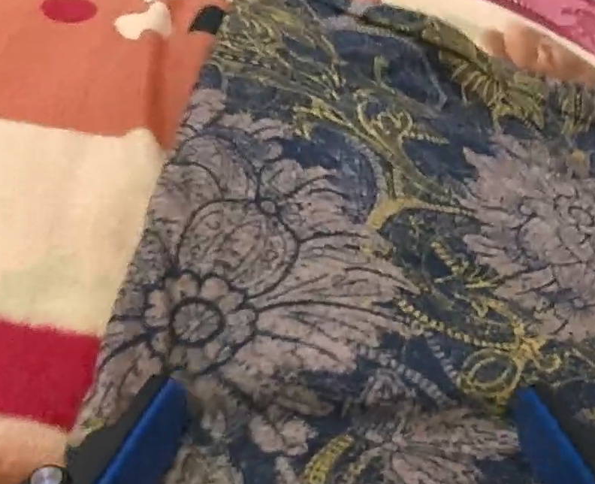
Prompt: camera to the surface at (184, 446) distance pls
Tell me briefly.
Response: Seen from the camera, the surface at (184, 446) lies at a depth of 10.3cm.

Prompt: Of the floral cloth at (429, 272) and the surface at (340, 363), is the latter farther from the camera?
Response: no

Prompt: distance from camera to the surface at (309, 348)? Tell me briefly.
Response: Relative to the camera, the surface at (309, 348) sits at a depth of 12.6cm.

Prompt: the camera and the surface at (283, 383) more than 6cm apart?
Response: yes

Prompt: The surface at (95, 190) is it farther from camera than the surface at (282, 389)?
Response: yes

Prompt: Give me the range from the camera to the surface at (37, 426). Tell me briefly.
Response: The surface at (37, 426) appears at a camera distance of 9.8cm.

Prompt: What's the distance between the floral cloth at (429, 272) and the surface at (309, 348)? Tell me briefly.
Response: The straight-line distance between the floral cloth at (429, 272) and the surface at (309, 348) is 5.5cm.

